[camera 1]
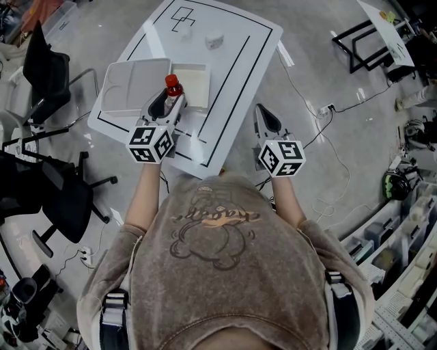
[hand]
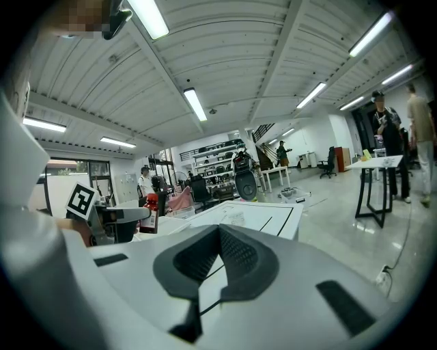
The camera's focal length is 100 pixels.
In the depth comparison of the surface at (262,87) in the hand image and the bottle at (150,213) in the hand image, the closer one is the bottle at (150,213) in the hand image.
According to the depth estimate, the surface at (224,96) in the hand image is 2.25 m from the camera.
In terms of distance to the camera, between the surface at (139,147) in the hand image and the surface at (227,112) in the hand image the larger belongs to the surface at (139,147) in the hand image.
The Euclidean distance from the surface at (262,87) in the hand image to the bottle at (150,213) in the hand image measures 3.04 m.
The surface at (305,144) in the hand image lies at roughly 3.73 m from the camera.
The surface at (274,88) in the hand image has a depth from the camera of 2.03 m.
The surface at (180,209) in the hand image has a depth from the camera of 2.58 m.
